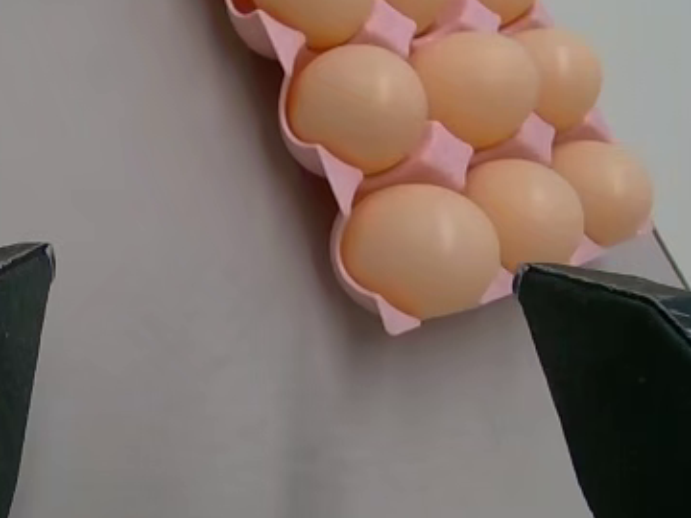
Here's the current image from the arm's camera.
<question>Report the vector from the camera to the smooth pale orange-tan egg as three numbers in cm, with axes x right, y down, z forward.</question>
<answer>(5.0, 0.4, 20.6)</answer>
